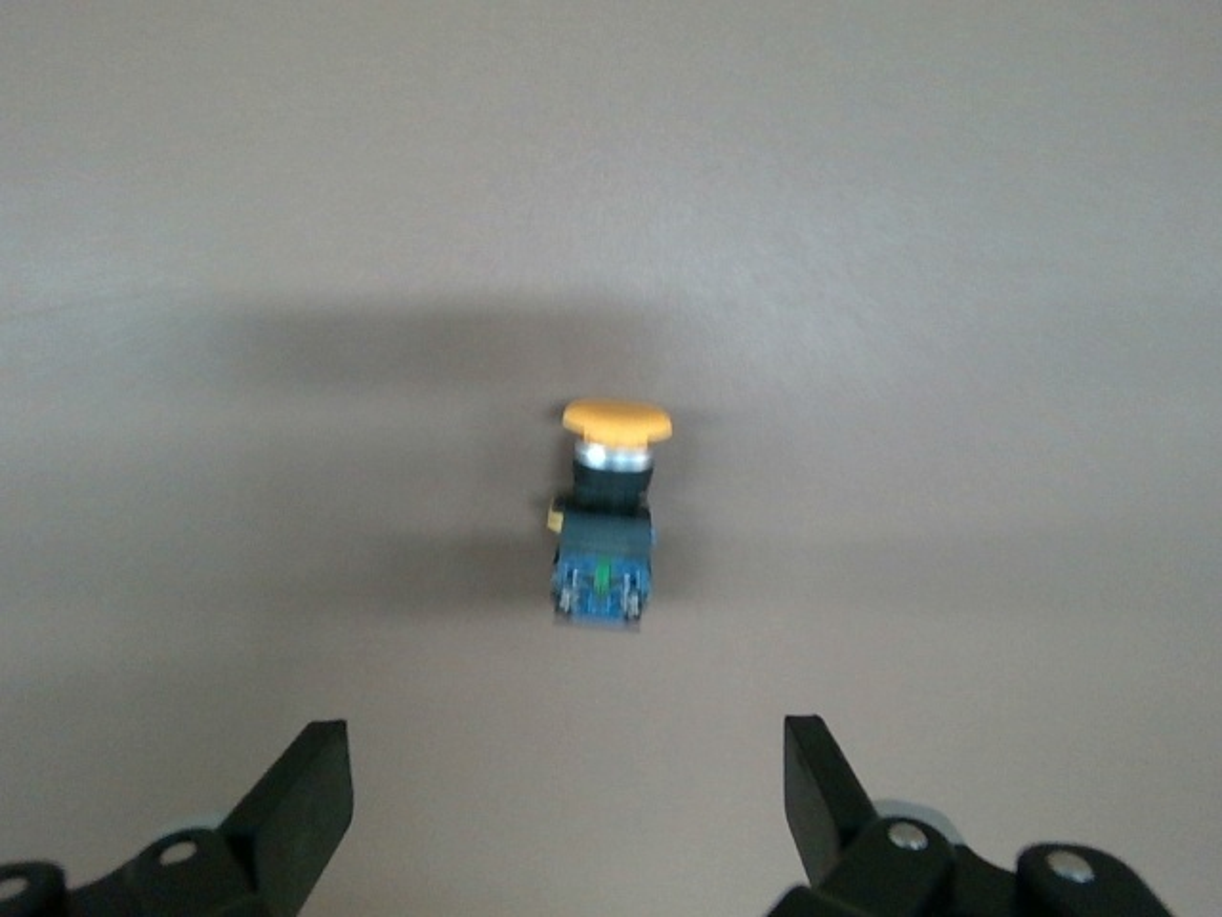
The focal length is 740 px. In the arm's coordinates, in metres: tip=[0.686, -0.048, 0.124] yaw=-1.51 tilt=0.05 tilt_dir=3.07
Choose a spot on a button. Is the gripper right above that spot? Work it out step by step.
Button: at (606, 511)
Where the gripper would land: (585, 575)
Offset right in the image: about 0.007 m
Offset up in the image: about 0.023 m
Image right, in the arm's axes = (cos(yaw), sin(yaw)) = (cos(-1.51), sin(-1.51)) = (0.061, -0.998)
Image up, in the arm's axes = (-sin(yaw), cos(yaw)) = (0.998, 0.061)
Move = offset right * image right + offset up * image up = 0.007 * (0.061, -0.998) + 0.023 * (0.998, 0.061) = (0.023, -0.006) m
Target = tip + move = (0.686, -0.048) + (0.023, -0.006) = (0.709, -0.054) m
Length of the move = sqrt(0.023^2 + (-0.006)^2) = 0.024 m
Lined up (within 0.02 m)? 0.024 >= 0.02, so no
